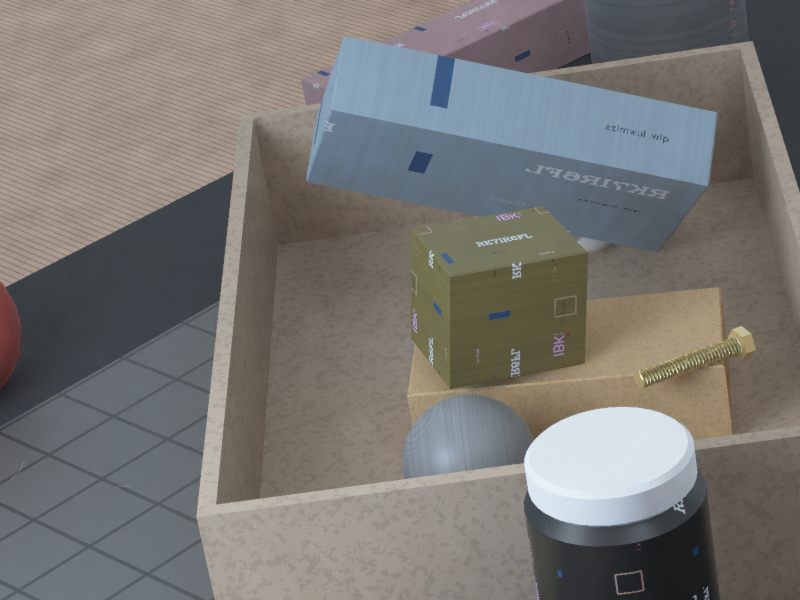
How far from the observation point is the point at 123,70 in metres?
3.290

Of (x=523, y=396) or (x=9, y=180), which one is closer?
(x=523, y=396)

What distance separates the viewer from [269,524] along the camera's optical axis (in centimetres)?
107.2

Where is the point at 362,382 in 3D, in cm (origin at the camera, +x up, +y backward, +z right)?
(-3.8, -129.2, -1.7)

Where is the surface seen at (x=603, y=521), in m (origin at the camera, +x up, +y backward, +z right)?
(-0.078, -0.981, 0.072)

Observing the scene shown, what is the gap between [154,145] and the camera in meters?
3.082

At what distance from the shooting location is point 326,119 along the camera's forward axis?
1.274 metres

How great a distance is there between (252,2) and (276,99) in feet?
1.027

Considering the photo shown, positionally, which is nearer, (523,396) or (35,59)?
(523,396)

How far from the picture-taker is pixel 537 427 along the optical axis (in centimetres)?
120.1

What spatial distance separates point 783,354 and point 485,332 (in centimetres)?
16.0

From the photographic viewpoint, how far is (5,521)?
1.236m

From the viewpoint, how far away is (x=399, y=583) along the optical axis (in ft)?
3.560

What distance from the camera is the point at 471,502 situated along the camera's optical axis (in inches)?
42.05

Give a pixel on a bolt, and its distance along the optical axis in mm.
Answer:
[699,358], 1176 mm

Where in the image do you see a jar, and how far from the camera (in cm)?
[618,510], 97.9 cm

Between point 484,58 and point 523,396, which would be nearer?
point 523,396

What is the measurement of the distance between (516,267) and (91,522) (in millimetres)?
224

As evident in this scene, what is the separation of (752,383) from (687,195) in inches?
4.00
